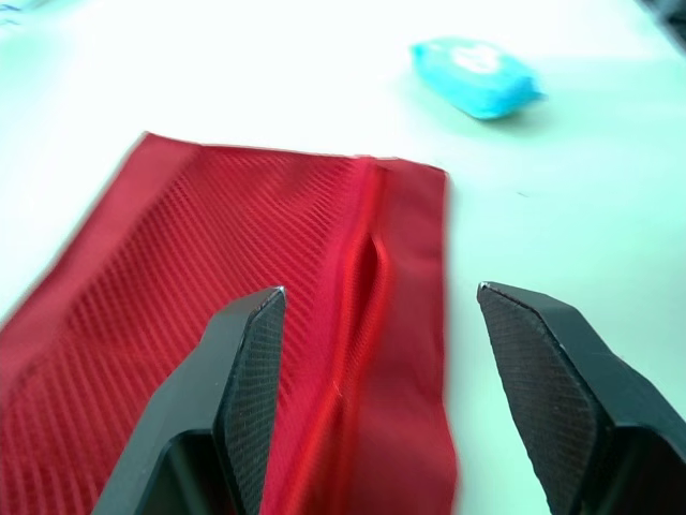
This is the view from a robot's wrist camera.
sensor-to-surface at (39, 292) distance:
19cm
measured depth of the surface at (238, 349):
7cm
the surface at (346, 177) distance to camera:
23cm
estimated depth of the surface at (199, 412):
6cm
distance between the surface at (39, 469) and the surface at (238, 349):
12cm
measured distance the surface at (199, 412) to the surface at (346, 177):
18cm
